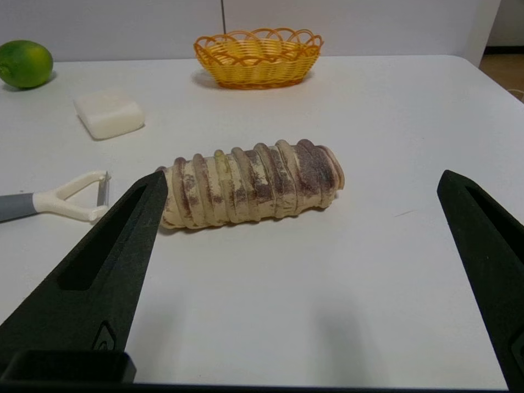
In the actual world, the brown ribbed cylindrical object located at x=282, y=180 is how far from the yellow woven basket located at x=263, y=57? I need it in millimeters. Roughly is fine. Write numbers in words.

Two hundred seventy millimetres

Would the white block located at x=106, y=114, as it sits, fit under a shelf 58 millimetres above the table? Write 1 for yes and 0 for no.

1

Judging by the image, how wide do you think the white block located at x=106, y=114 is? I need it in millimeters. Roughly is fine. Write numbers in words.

Sixty-one millimetres

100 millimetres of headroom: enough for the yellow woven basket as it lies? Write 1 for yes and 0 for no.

1

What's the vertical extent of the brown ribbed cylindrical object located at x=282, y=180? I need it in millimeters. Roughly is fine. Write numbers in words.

Forty-four millimetres

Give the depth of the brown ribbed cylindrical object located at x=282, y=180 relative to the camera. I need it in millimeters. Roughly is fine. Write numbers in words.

Two hundred sixty-eight millimetres

